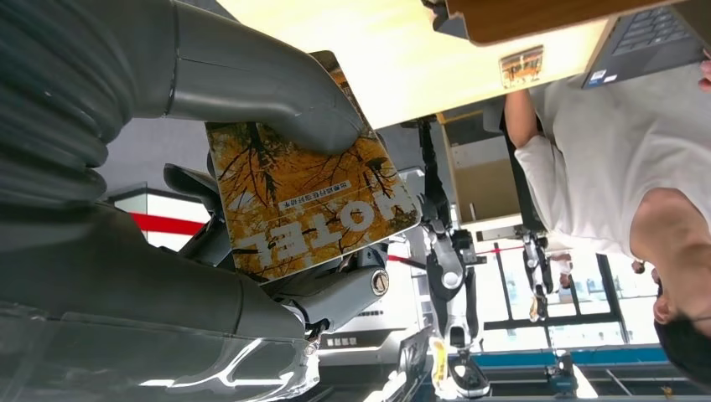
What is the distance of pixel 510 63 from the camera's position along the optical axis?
0.509 metres

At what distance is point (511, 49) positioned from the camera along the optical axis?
18.83 inches

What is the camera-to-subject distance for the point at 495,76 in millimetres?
541

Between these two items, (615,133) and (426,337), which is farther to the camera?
(426,337)

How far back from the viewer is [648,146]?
77.2cm

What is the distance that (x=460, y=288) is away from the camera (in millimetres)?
1818

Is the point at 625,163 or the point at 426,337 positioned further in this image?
the point at 426,337

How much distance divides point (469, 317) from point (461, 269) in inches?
9.90

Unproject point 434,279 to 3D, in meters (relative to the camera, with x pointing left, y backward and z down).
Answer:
(-0.419, -1.893, 0.387)

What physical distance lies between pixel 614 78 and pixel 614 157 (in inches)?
12.56

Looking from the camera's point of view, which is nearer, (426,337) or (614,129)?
(614,129)

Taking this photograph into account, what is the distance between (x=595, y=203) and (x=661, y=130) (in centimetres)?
19.8

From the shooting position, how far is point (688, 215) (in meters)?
0.715

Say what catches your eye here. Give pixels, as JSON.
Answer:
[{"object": "room key card", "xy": [314, 205]}]

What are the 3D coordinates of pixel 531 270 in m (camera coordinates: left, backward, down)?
(-1.784, -3.637, 0.663)

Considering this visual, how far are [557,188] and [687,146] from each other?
250 mm

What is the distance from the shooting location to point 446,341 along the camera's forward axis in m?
1.806

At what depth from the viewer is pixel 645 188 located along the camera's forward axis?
76.4 centimetres
